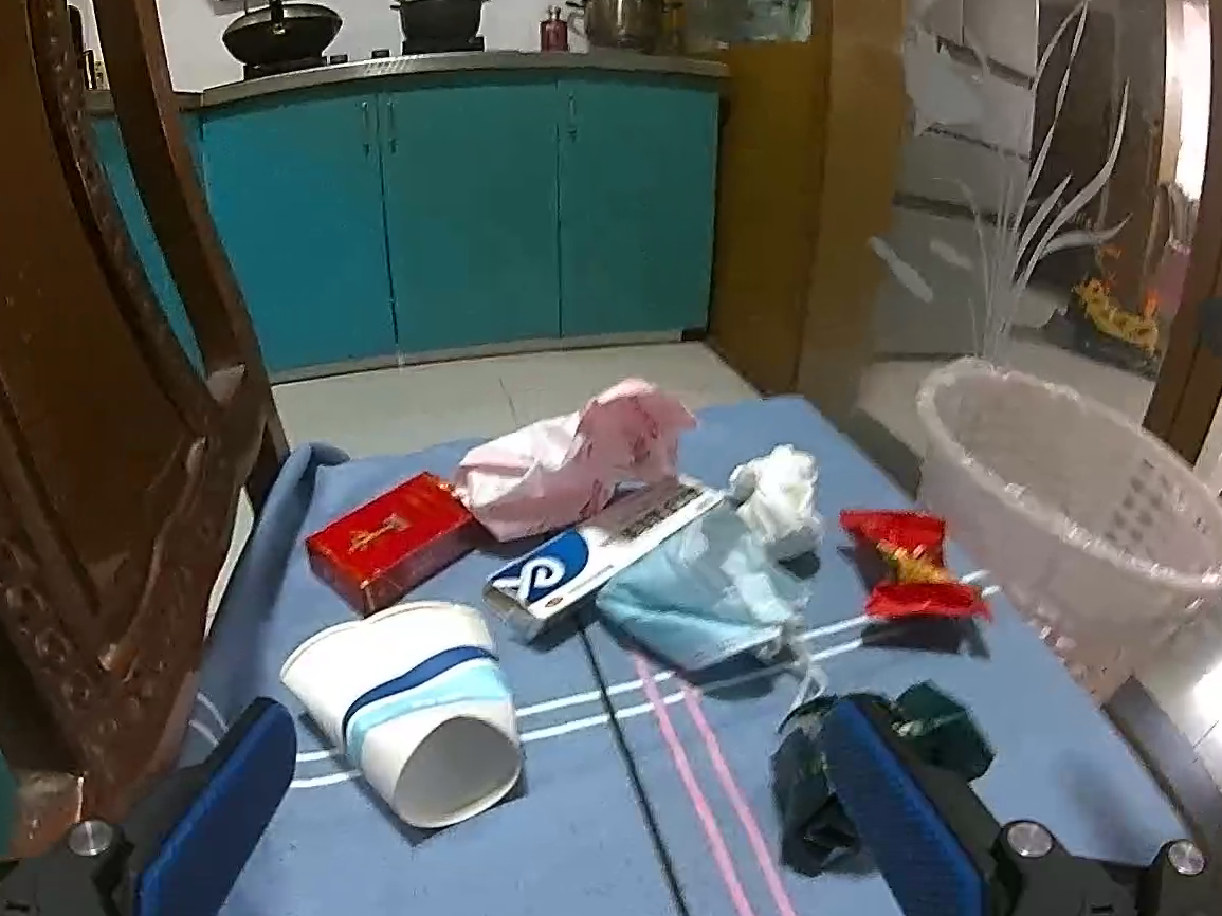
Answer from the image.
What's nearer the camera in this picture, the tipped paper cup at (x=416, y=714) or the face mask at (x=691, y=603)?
The tipped paper cup is in front.

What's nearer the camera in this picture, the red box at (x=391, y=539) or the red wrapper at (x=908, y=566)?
The red wrapper is in front.

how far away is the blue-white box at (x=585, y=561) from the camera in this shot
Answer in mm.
The blue-white box at (x=585, y=561) sits about 310 mm away.

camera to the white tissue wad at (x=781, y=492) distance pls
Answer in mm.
311 mm, roughly.

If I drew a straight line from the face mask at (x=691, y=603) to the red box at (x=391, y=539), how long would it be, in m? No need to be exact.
roughly 0.16 m

